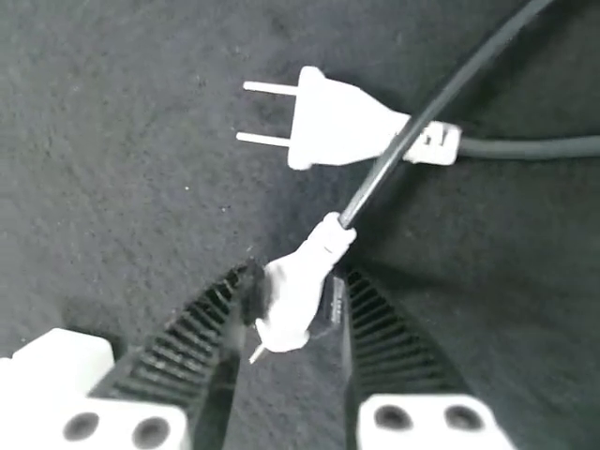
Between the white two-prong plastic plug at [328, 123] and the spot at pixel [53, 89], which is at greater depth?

The spot at pixel [53, 89]

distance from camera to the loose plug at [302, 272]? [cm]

Around 11.1 centimetres

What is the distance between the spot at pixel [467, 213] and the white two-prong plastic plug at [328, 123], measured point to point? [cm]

Around 3.9 centimetres

